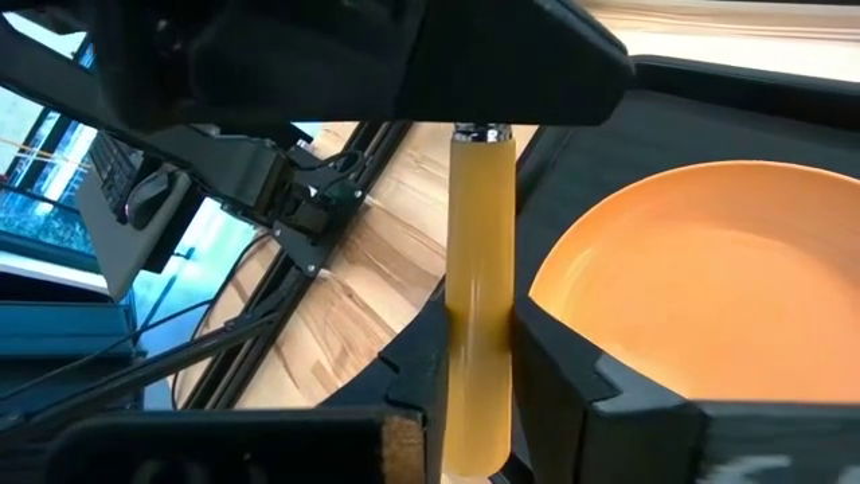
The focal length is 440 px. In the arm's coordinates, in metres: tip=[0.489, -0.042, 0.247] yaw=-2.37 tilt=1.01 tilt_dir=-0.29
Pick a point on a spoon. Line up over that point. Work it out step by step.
Spoon: at (480, 309)
Spot straight below the gripper: (480, 316)
Offset right in the picture ≈ 0.007 m
Offset up in the picture ≈ -0.003 m
Picture right, in the arm's axes = (cos(yaw), sin(yaw)) = (cos(-2.37), sin(-2.37)) = (-0.717, -0.697)
Picture up, in the arm's axes = (-sin(yaw), cos(yaw)) = (0.697, -0.717)
Move = offset right · picture right + offset up · picture up = 0.007 · (-0.717, -0.697) + (-0.003) · (0.697, -0.717) = (-0.007, -0.003) m
Goal = tip + move = (0.489, -0.042) + (-0.007, -0.003) = (0.482, -0.045) m
Length of the move = √((-0.007)² + (-0.003)²) = 0.008 m
Already lined up (within 0.02 m)? 0.008 < 0.02, so yes
